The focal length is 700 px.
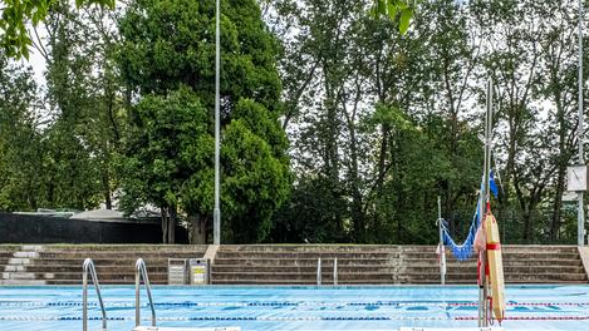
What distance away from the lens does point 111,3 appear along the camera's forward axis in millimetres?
4589

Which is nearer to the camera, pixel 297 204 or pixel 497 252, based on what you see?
pixel 497 252

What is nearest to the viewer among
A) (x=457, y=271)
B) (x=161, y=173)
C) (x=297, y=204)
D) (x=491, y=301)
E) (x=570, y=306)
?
(x=491, y=301)

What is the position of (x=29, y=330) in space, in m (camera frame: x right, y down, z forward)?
(-3.50, 2.19, 9.36)

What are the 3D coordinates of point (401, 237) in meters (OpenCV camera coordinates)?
(4.13, 2.79, 26.95)

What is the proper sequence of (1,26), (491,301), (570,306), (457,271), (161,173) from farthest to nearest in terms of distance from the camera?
1. (161,173)
2. (457,271)
3. (570,306)
4. (491,301)
5. (1,26)

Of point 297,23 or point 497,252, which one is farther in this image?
point 297,23

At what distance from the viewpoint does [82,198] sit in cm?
2834

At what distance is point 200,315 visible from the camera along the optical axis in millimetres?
11440

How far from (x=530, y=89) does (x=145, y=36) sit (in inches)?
582

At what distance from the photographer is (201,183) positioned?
22.1 m

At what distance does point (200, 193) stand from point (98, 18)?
10241mm

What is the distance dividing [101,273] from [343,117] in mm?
12688

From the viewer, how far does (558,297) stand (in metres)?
13.9

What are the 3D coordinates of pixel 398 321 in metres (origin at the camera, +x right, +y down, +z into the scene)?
(1.51, 2.26, 10.04)

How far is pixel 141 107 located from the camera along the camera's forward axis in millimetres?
22904

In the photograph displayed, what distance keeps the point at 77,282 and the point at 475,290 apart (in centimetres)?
963

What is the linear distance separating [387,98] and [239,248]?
429 inches

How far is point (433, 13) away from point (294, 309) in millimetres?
17768

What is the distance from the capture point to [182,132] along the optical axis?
73.9 ft

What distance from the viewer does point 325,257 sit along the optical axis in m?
18.4

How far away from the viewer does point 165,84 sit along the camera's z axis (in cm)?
2380

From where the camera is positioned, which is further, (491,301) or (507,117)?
(507,117)
